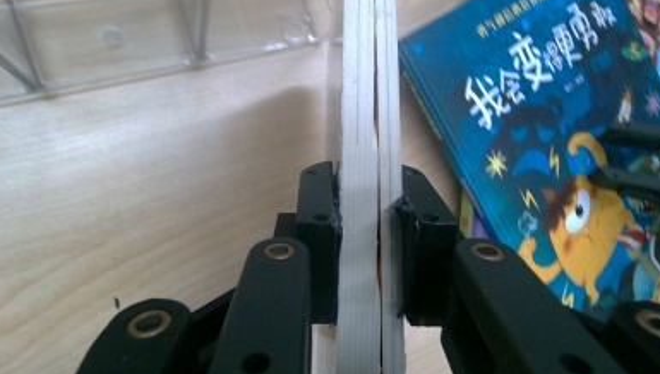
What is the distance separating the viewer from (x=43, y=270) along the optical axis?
0.588 feet

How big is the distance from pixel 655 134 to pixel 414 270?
1.003ft

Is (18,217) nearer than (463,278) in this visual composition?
No

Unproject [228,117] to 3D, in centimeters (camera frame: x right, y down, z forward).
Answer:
(-5.9, -4.0, 21.5)

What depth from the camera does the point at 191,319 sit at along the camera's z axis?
0.199 ft

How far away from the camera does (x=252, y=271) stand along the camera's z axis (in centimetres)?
6.8

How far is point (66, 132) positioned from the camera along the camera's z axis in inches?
7.31

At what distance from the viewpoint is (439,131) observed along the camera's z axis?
0.766ft

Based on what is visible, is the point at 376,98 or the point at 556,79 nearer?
the point at 376,98

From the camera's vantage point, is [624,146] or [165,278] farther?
[624,146]

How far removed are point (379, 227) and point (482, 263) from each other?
2.6cm

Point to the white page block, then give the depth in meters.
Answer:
[369,155], 0.094 meters

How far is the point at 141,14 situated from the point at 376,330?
8.15 inches

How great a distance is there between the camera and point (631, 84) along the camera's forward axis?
0.300 meters

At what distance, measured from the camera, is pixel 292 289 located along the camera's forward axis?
64 millimetres

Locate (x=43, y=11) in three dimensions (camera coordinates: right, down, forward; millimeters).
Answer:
(-146, -89, 185)

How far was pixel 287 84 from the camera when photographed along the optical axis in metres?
0.229

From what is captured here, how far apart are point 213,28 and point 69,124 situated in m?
0.093
